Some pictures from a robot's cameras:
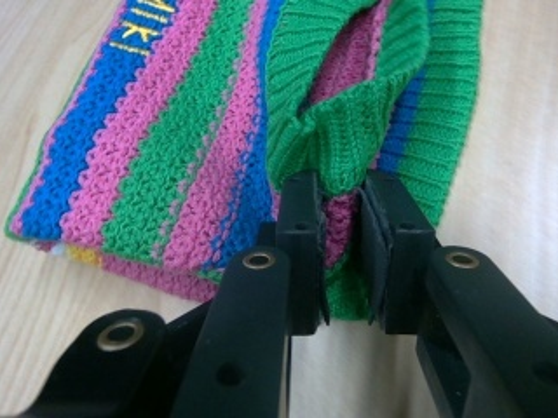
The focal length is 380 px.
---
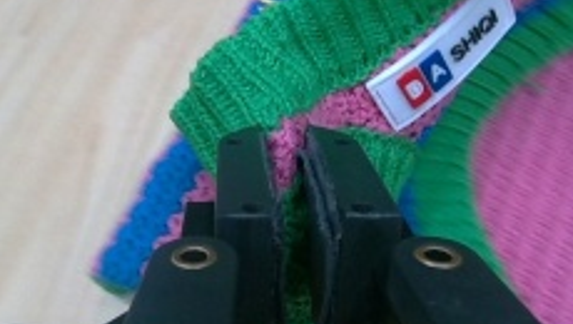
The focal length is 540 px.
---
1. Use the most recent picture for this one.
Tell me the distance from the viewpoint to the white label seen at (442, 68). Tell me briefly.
Estimated at 13.5 centimeters.
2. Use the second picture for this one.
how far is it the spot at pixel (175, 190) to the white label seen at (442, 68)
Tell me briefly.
Roughly 8.5 centimeters.
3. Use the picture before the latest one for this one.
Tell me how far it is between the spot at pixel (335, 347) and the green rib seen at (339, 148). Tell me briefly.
Around 5.4 centimeters.
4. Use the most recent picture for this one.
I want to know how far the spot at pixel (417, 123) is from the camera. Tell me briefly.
13.9 centimeters.
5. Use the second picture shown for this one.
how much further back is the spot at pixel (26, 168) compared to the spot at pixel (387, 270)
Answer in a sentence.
It's 11.4 centimeters deeper.
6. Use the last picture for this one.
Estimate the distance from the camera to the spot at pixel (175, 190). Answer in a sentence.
That's 16.7 centimeters.
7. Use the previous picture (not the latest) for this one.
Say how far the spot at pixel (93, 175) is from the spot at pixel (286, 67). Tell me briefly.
Close to 6.2 centimeters.
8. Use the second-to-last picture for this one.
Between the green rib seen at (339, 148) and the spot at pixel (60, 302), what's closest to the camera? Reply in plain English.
The green rib seen at (339, 148), by the look of it.
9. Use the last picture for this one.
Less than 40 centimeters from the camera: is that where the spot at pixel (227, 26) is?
Yes
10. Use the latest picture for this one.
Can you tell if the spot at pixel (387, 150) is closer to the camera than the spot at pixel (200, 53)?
Yes
